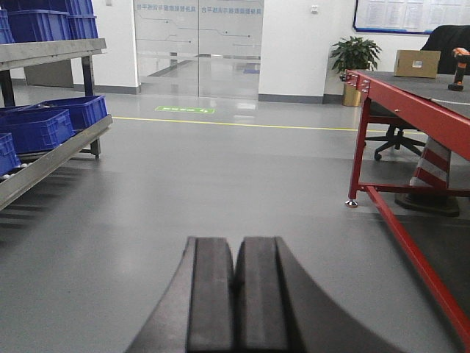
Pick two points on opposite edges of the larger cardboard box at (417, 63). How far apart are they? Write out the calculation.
Actual size ≈ 25.8 cm
Edge pixels: (395, 62), (438, 64)
Size in the image = √((438 − 395)² + (64 − 62)²) = 43 px
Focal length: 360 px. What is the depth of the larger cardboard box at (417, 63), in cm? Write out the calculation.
Depth = focal length × actual size / size in the image = 360 × 25.8 / 43 = 216.0 cm
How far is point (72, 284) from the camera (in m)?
1.493
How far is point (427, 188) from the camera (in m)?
2.198
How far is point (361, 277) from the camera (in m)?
1.607
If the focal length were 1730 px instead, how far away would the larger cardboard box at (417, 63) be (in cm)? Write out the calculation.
Depth = focal length × actual size / size in the image = 1730 × 25.8 / 43 = 1038.0 cm
